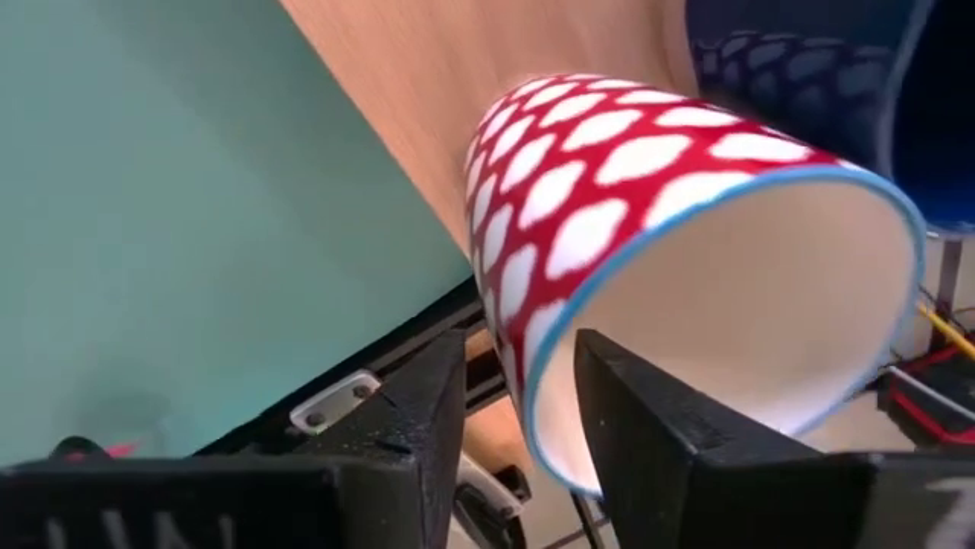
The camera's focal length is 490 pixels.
What's the hand-relative offset to the red-and-white patterned mug?

1.5 centimeters right, then 3.4 centimeters up, then 1.5 centimeters back

